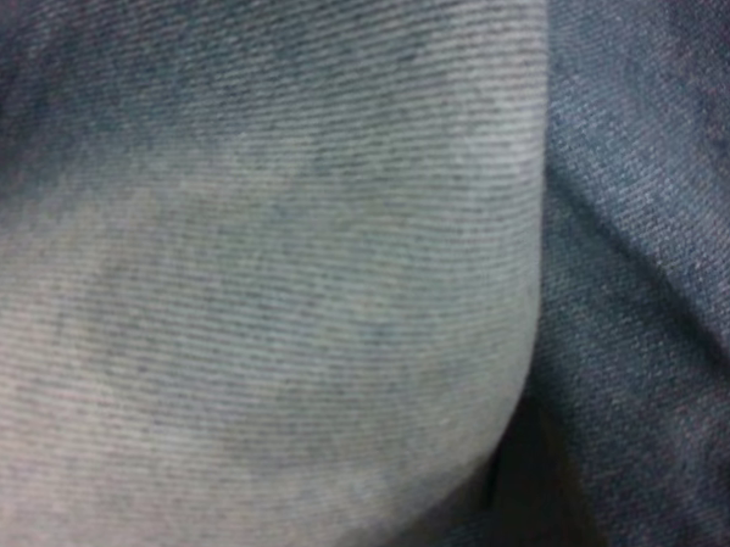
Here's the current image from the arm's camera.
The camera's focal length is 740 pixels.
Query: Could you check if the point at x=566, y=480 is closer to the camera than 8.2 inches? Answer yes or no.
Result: Yes
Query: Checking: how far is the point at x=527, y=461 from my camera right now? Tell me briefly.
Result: Around 4.0 inches.
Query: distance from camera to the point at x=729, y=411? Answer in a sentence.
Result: I'd estimate 4.6 inches.
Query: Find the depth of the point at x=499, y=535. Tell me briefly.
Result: About 3.3 inches.
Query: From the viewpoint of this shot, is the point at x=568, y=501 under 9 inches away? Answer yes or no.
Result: Yes
